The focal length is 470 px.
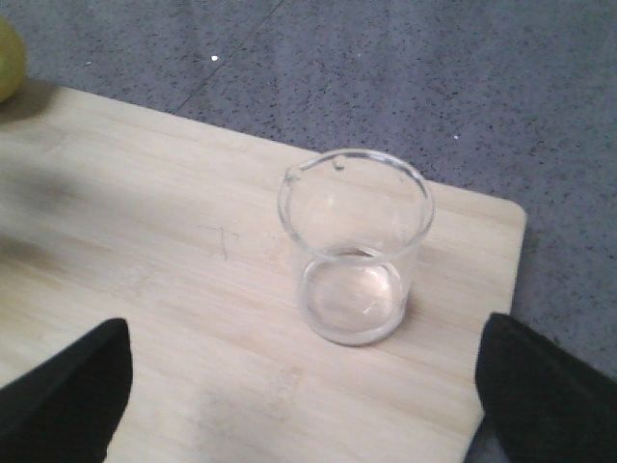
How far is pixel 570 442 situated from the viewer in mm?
83

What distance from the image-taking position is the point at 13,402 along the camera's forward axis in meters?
0.08

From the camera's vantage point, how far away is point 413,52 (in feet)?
1.16

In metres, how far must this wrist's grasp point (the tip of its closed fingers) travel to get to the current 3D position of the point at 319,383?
0.06

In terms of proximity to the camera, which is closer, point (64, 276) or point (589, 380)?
point (589, 380)

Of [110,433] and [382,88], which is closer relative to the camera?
[110,433]

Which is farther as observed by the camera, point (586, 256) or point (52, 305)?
point (586, 256)

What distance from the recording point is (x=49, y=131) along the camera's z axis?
26.5 centimetres

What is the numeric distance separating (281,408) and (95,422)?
0.08 m

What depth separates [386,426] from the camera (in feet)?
0.53

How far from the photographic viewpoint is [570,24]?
375mm

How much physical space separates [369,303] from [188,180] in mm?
114

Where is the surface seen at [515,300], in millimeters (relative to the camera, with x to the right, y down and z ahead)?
(91, 35, 212)

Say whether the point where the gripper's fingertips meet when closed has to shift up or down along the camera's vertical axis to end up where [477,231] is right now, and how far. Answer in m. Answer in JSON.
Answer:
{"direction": "up", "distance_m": 0.028}

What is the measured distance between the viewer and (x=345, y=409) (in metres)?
0.16

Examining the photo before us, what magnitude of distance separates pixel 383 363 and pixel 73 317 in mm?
123

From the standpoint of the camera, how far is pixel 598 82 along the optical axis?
12.68 inches

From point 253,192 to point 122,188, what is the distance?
0.07 m

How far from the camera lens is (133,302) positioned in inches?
7.64

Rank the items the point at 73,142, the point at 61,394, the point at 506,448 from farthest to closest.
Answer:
the point at 73,142
the point at 506,448
the point at 61,394

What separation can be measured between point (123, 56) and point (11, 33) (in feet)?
0.32

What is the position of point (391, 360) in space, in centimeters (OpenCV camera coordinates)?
(3.0, 5.1, 17.6)

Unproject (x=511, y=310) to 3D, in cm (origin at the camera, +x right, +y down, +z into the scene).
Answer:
(8.8, 3.9, 20.9)

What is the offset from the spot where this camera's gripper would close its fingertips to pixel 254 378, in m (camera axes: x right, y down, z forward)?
(-0.021, 0.025, 0.055)

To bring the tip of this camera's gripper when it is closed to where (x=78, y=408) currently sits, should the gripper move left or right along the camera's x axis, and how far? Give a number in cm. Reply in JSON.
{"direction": "left", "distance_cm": 4.5}

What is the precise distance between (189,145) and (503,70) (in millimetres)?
225

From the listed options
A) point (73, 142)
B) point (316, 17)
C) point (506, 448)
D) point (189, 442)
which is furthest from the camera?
point (316, 17)
